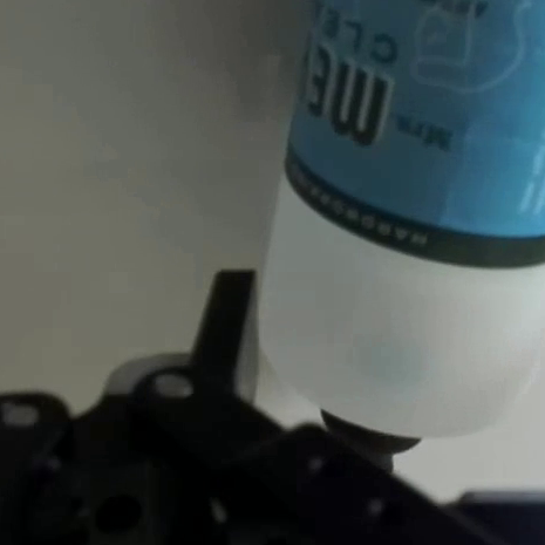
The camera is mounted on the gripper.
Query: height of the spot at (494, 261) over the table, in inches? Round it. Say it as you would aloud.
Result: two inches
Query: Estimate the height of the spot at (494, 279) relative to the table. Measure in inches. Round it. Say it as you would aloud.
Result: two inches
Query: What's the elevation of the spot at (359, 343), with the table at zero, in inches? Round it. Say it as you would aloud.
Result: two inches
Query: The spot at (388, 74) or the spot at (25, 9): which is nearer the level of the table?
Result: the spot at (25, 9)
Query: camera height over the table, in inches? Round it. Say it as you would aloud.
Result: seven inches
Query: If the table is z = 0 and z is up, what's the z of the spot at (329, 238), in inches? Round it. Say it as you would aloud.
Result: two inches
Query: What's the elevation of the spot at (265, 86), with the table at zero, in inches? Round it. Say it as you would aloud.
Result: zero inches
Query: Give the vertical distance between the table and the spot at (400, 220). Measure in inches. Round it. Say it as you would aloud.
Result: two inches
